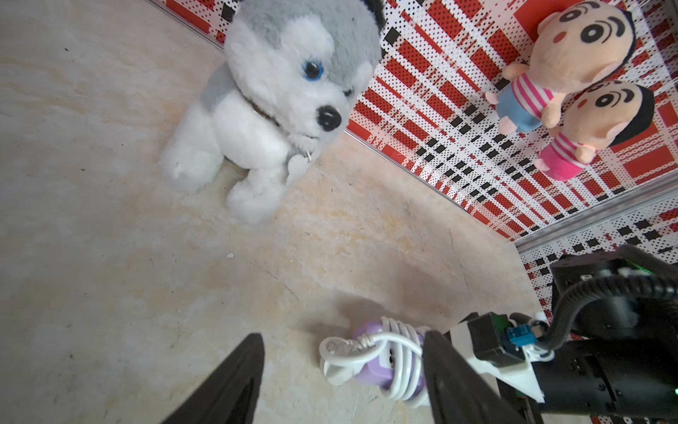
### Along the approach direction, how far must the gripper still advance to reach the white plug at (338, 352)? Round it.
8 centimetres

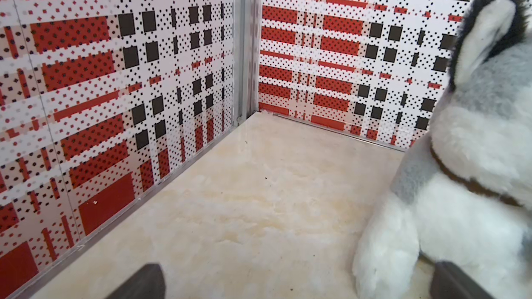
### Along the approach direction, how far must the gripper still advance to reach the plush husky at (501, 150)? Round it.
8 centimetres

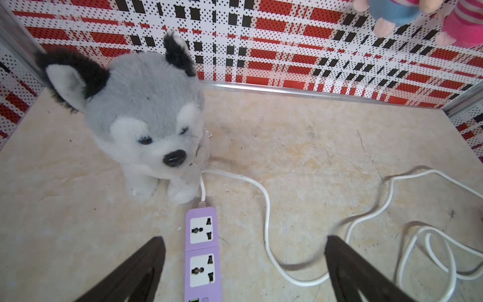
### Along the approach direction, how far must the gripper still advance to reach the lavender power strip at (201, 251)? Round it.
10 centimetres

